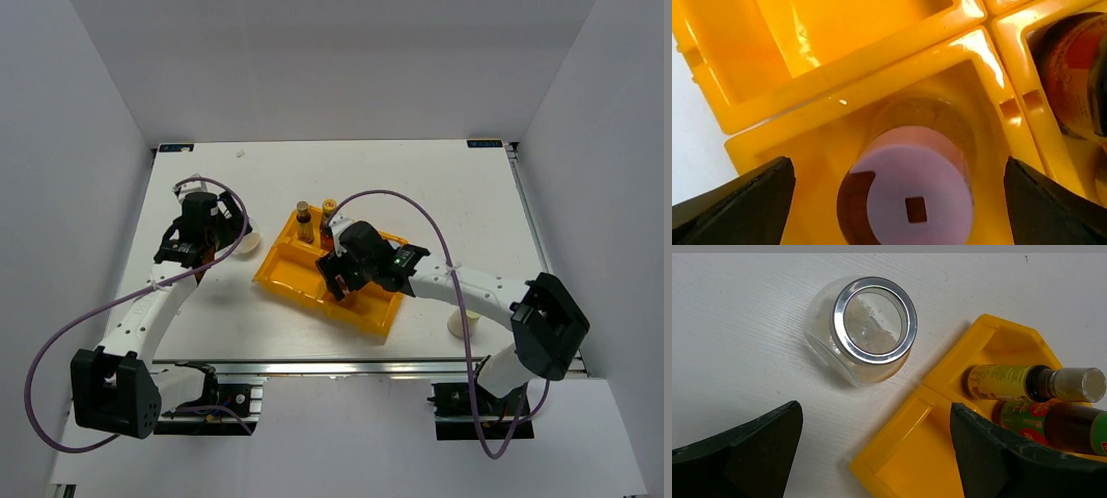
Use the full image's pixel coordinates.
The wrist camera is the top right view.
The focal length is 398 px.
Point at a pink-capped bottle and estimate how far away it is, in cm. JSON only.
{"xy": [915, 209], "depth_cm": 12.6}
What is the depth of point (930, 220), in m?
0.13
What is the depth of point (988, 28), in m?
0.15
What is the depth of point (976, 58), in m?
0.15
